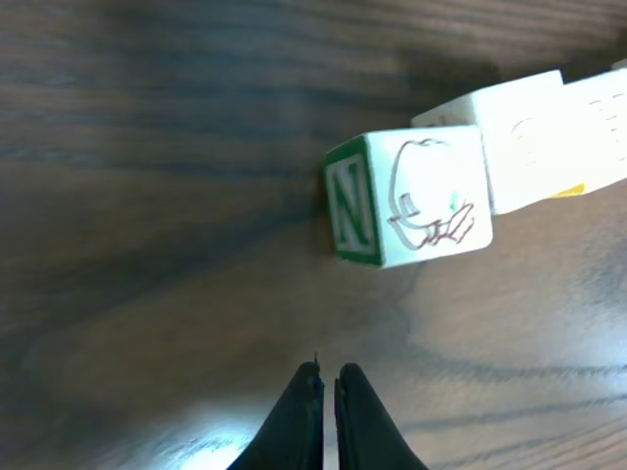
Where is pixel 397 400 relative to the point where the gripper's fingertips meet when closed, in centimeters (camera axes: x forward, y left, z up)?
(3.0, -2.2, -1.5)

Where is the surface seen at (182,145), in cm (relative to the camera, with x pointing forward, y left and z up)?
(10.5, 3.2, 2.2)

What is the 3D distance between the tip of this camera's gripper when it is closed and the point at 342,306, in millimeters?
28

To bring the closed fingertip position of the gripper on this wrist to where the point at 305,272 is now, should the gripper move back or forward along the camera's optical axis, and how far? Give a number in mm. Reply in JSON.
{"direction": "forward", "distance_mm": 21}

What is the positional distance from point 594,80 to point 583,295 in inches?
3.06

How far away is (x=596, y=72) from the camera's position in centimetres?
15.0

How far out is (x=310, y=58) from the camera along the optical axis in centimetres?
11.6

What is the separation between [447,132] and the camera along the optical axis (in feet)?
0.309

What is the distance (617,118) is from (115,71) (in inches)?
5.12

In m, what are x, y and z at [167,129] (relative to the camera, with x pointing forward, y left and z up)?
(0.104, 0.035, 0.026)

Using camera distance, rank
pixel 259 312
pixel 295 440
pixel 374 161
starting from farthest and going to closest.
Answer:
pixel 259 312, pixel 374 161, pixel 295 440

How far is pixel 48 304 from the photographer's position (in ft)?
0.318

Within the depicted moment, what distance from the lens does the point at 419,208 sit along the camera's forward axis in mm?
92

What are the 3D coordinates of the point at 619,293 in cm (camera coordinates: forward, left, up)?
(15.5, -11.6, -2.2)

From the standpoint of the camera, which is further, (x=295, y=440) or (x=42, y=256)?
(x=42, y=256)

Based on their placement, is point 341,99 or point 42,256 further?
point 341,99

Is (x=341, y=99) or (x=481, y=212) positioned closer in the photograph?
(x=481, y=212)

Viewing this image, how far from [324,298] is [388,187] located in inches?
1.62

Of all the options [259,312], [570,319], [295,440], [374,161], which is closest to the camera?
[295,440]

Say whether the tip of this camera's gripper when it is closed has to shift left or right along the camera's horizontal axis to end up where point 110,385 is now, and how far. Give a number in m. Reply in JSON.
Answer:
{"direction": "left", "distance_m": 0.051}

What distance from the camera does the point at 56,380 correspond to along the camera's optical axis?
0.320 feet

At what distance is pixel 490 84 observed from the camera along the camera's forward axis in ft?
0.442

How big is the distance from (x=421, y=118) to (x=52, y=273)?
102 mm

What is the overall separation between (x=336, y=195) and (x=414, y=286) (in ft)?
0.132

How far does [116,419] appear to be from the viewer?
10.1 centimetres

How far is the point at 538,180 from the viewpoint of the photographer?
0.104 metres
